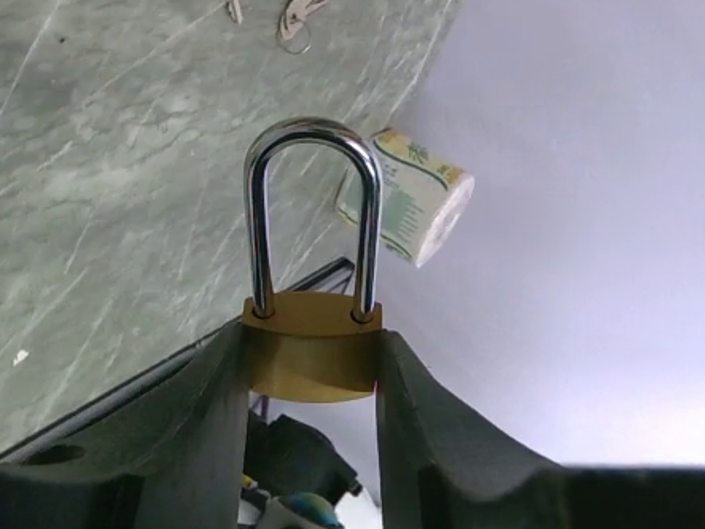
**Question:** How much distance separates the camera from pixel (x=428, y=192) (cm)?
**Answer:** Maybe 54.2 cm.

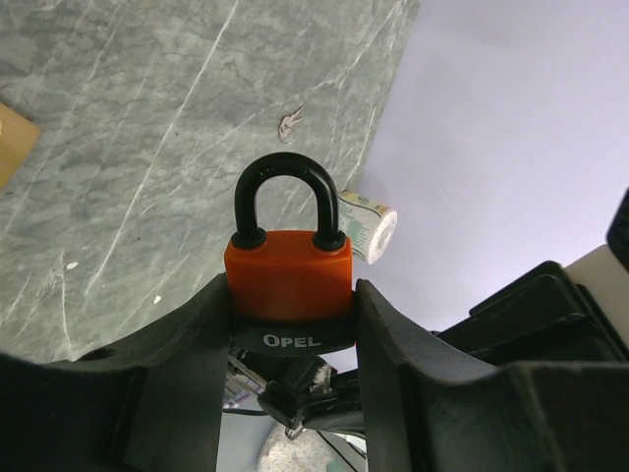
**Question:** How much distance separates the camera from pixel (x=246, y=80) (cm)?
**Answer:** Maybe 35.7 cm.

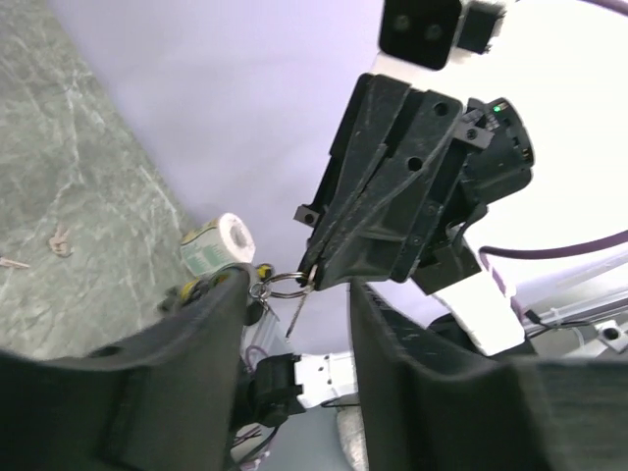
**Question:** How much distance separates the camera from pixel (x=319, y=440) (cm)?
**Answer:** Maybe 82.9 cm.

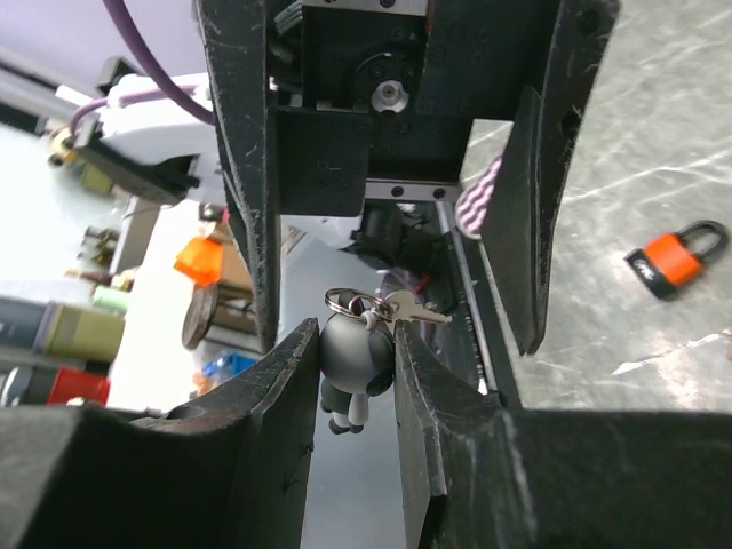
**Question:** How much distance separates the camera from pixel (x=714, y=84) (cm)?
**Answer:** Maybe 40.5 cm.

